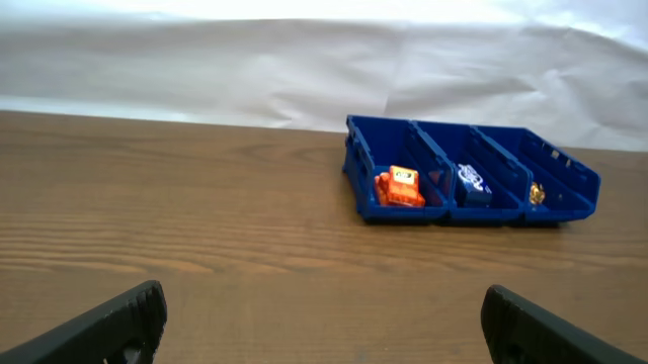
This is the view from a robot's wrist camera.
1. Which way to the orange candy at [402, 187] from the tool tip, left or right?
right
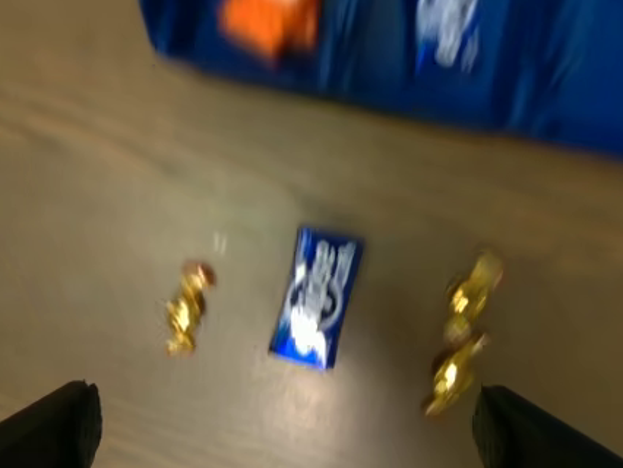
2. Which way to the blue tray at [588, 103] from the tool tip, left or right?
right
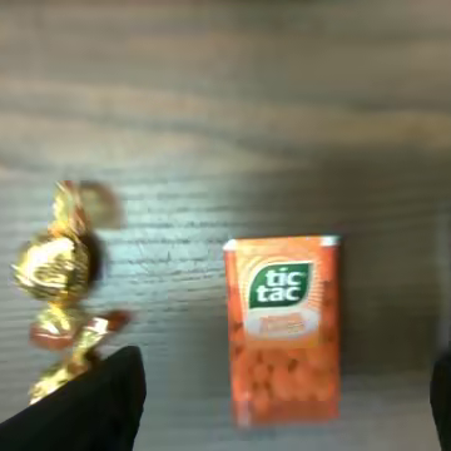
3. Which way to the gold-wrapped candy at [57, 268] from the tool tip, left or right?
left
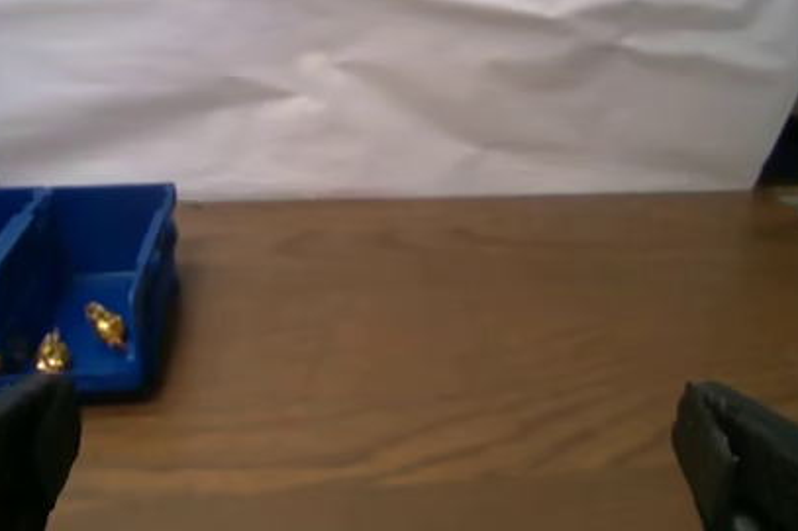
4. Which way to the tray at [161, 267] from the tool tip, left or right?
left
